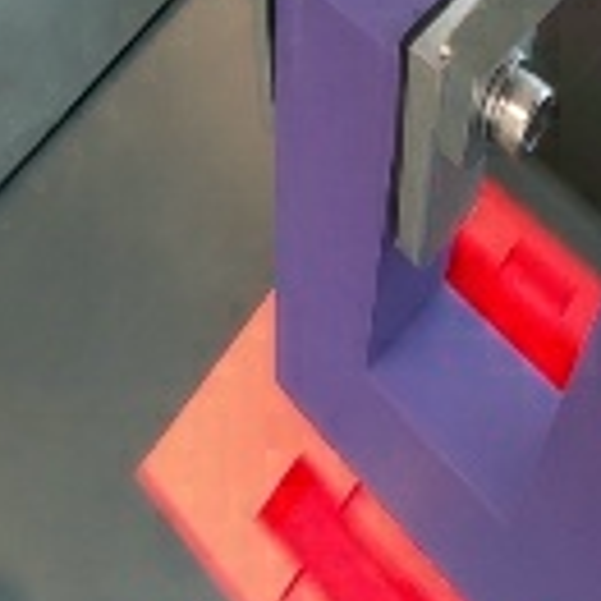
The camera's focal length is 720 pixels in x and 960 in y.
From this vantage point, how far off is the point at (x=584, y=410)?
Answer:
~4.6 in
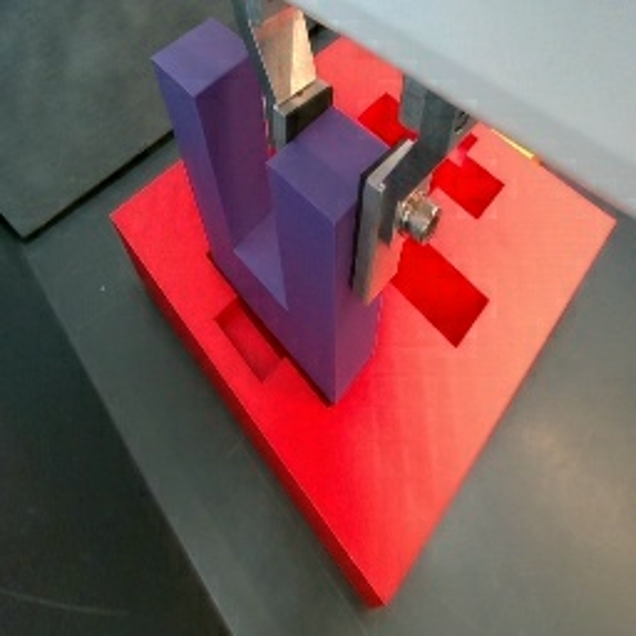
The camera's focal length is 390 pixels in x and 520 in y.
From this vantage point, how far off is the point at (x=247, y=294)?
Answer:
~8.4 in
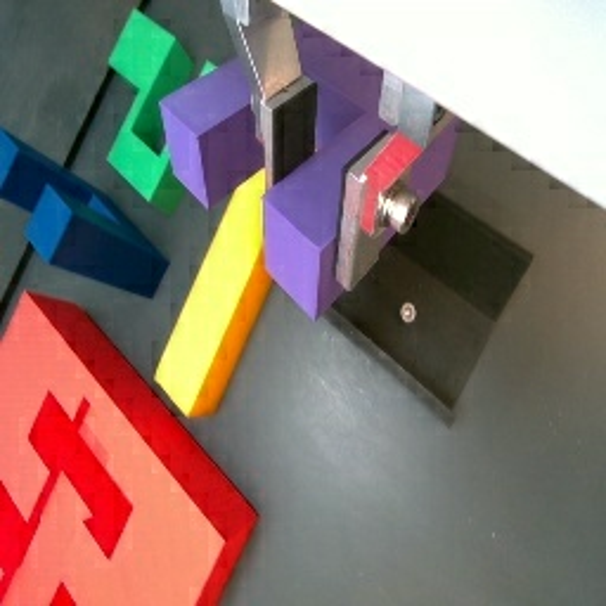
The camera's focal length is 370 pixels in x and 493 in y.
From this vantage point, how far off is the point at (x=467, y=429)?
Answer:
~9.4 in
